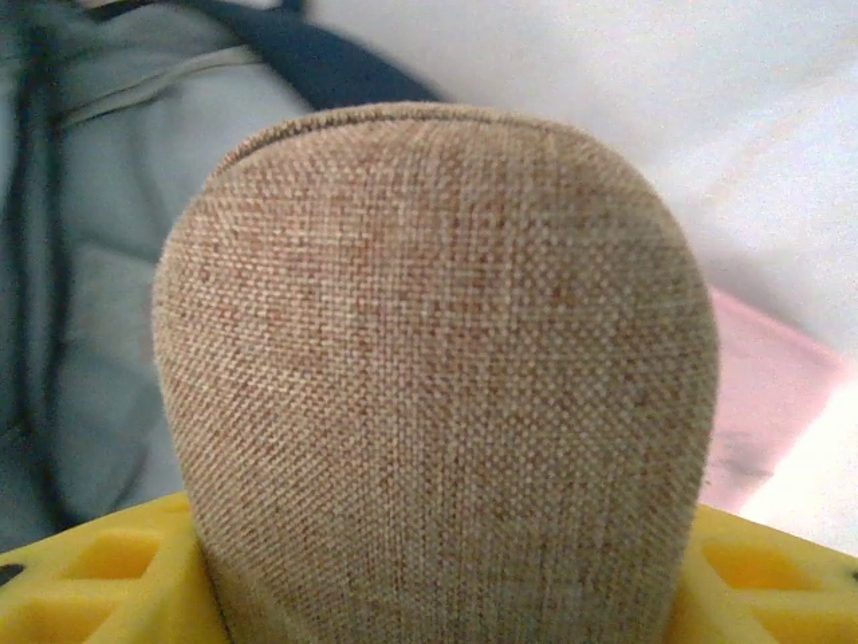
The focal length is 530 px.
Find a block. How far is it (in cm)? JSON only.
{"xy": [443, 389], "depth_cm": 5.6}
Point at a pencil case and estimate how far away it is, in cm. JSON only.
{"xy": [436, 362], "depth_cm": 5.6}
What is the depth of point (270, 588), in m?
0.065
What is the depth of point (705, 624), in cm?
6.3
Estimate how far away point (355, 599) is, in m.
0.063
